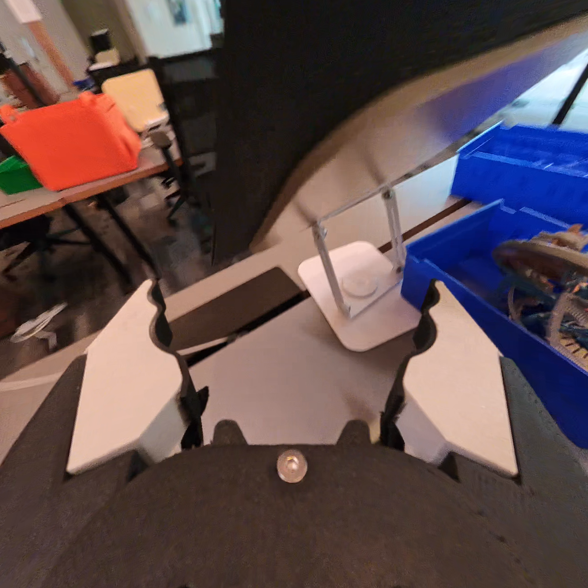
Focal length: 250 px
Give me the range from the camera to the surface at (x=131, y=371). 7 centimetres.
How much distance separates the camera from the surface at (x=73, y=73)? 489 centimetres.
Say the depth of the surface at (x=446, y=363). 8 centimetres.
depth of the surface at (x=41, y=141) 106 centimetres.
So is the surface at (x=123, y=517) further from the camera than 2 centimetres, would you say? Yes.
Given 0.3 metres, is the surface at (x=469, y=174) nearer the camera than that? No.
